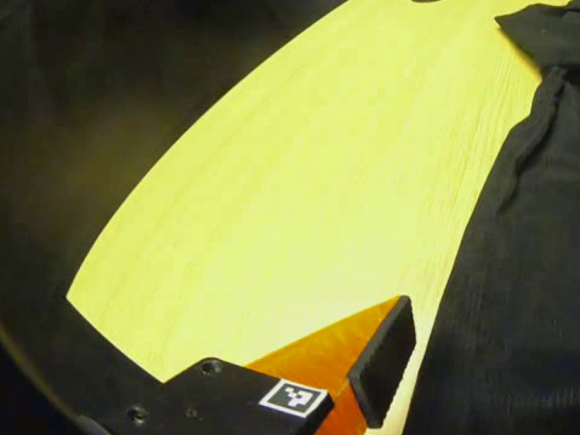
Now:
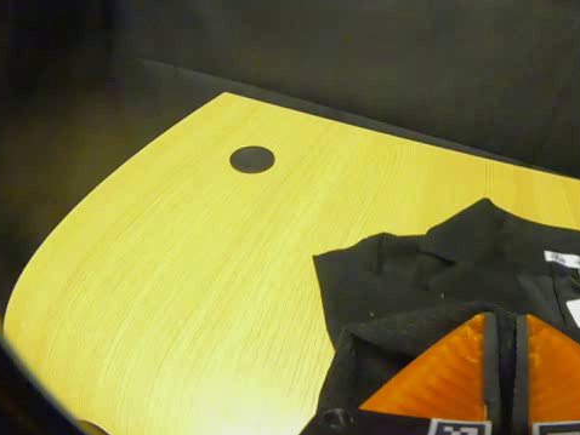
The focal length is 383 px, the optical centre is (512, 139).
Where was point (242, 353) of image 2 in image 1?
[465, 58]
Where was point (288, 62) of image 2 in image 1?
out of view
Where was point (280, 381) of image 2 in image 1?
[494, 66]
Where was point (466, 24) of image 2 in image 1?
out of view
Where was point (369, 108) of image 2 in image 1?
out of view
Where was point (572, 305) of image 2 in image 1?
out of view
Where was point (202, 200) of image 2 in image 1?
[409, 12]
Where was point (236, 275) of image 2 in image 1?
[451, 31]
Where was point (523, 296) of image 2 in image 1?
out of view
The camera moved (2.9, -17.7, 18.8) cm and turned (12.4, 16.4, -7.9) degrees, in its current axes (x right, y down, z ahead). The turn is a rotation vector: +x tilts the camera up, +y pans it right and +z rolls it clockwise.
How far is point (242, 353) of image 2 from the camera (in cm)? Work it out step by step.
Match in image 1: (465, 58)
Lens distortion: too large to triangulate
Depth ≈ 15.8 cm
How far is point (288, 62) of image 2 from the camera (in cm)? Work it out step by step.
Match in image 1: out of view, so can't triangulate
Depth ≈ 47.9 cm
